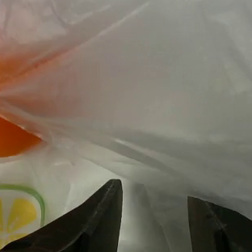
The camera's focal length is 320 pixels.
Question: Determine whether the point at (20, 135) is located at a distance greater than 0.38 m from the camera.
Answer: nope

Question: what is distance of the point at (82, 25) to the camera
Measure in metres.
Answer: 0.169 m

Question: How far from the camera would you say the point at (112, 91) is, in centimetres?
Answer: 16.0 cm

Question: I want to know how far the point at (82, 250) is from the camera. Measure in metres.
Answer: 0.076 m

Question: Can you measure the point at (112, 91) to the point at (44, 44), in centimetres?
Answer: 4.8 cm

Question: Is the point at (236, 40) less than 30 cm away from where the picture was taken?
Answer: yep

